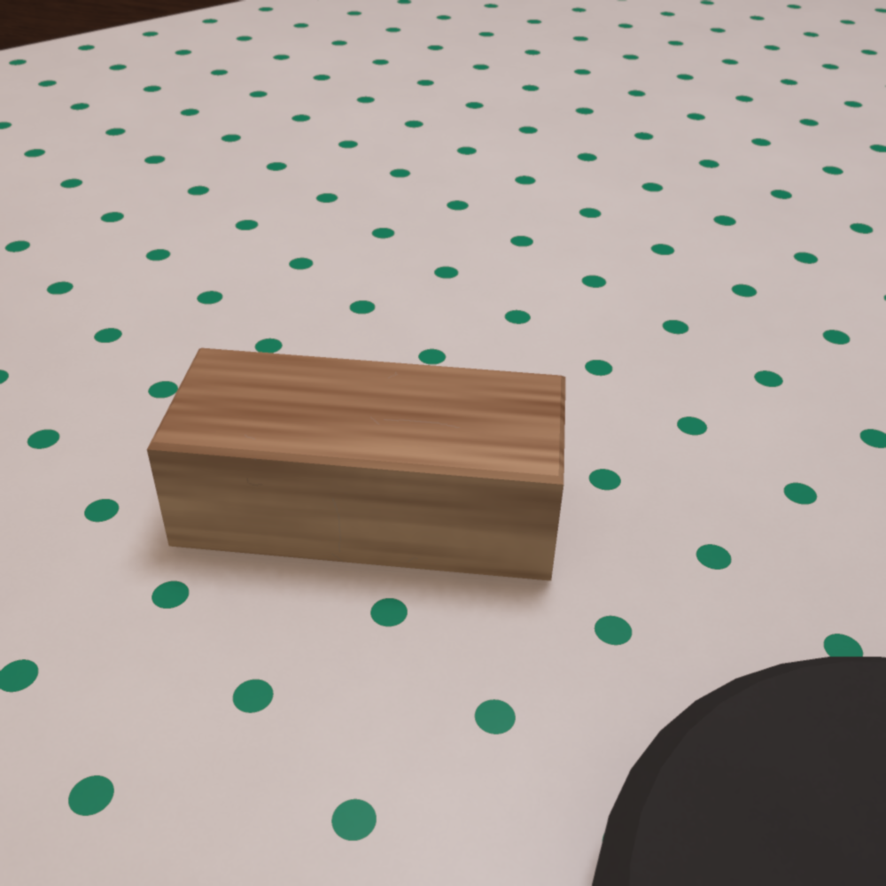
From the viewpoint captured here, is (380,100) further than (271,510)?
Yes

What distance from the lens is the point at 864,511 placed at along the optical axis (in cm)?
24.7

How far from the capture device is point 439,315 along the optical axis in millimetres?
312

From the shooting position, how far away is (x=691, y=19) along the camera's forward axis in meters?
0.55

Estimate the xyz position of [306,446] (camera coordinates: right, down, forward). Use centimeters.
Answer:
(-2.9, 0.1, 21.2)

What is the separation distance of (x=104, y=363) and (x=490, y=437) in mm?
133

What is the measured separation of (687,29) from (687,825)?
477 mm

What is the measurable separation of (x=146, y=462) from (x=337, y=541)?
6.4 cm

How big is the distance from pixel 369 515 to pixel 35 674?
76 millimetres

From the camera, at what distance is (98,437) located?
0.865ft

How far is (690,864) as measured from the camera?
15.8cm

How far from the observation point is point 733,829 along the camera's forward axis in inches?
6.39

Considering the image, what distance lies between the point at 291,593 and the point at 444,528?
38 mm

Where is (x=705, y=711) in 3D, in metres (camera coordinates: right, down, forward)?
(0.048, 0.049, 0.181)

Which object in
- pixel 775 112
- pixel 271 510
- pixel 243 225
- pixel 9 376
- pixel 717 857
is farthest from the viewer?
pixel 775 112

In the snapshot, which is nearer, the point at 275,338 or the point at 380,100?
the point at 275,338

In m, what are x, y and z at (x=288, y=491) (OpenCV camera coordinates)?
(-0.034, 0.011, 0.216)

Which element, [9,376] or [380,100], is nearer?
[9,376]

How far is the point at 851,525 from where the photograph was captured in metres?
0.24

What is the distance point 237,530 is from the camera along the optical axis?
22.6 cm

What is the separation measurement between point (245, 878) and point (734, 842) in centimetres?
8.3

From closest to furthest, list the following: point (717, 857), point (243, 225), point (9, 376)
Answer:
1. point (717, 857)
2. point (9, 376)
3. point (243, 225)

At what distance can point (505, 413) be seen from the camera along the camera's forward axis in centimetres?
22.2
